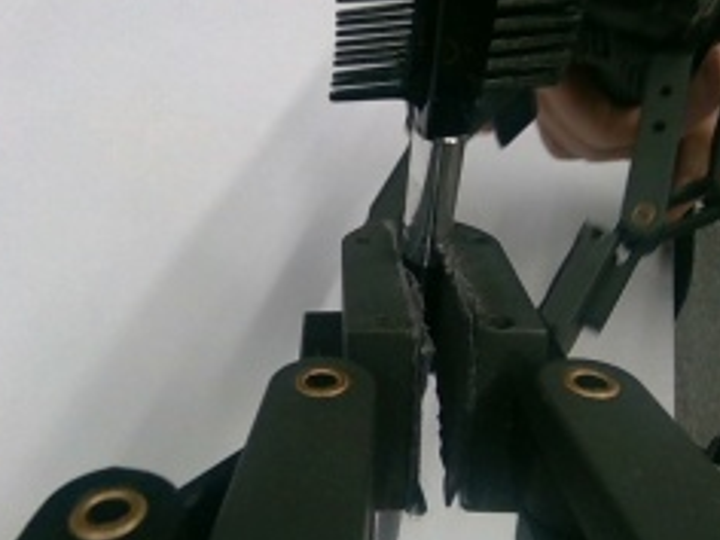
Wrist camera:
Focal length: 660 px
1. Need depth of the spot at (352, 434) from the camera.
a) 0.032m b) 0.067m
b)
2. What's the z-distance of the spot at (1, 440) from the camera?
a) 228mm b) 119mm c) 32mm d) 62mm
a)
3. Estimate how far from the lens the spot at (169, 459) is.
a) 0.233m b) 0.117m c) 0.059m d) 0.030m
a)
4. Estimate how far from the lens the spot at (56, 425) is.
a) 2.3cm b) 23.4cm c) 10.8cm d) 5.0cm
b)
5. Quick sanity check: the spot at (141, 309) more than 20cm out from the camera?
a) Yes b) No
a)
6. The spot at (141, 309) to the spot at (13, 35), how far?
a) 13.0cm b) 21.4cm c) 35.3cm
b)
